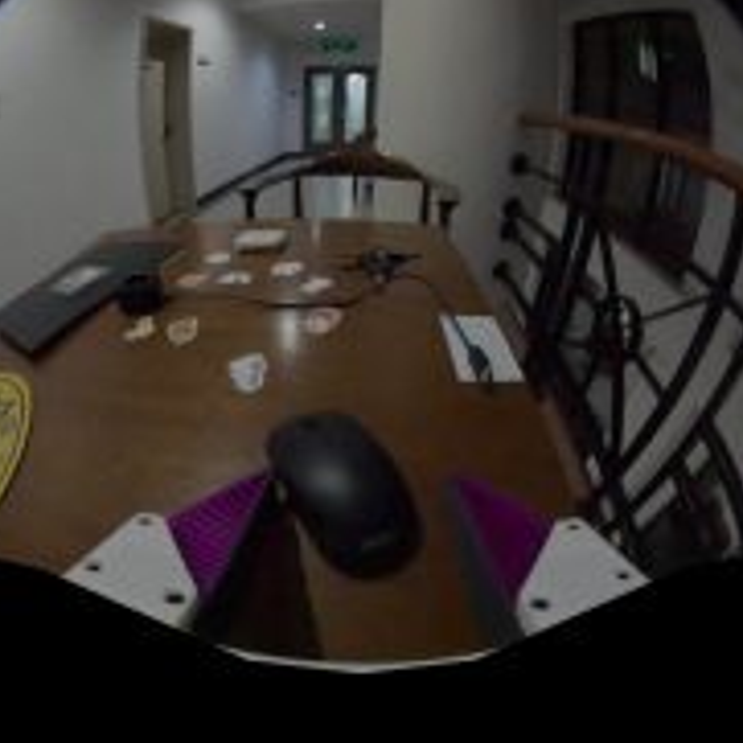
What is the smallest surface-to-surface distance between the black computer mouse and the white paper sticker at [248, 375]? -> 82 mm
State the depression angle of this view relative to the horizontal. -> 40°
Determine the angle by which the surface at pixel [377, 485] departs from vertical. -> 69°
